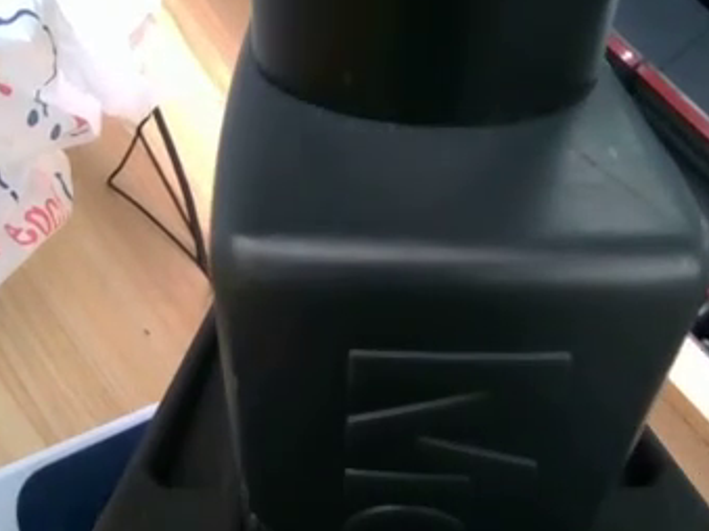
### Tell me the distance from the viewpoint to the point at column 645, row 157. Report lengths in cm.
5.7 cm.

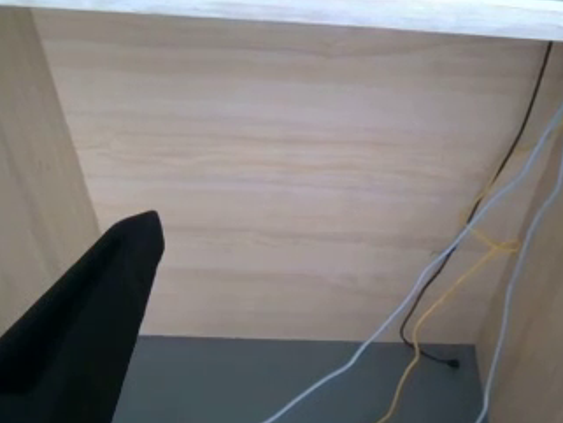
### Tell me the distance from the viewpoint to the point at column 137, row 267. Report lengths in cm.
12.1 cm.

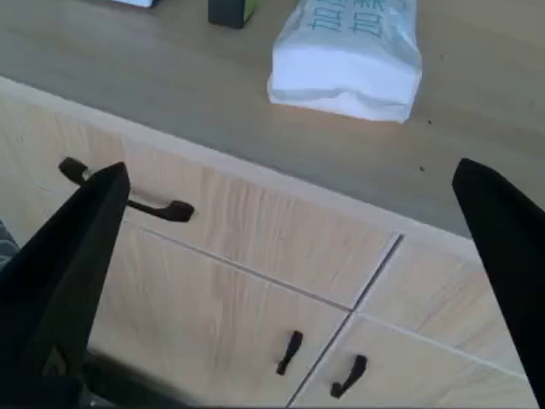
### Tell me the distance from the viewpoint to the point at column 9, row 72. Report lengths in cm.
34.7 cm.

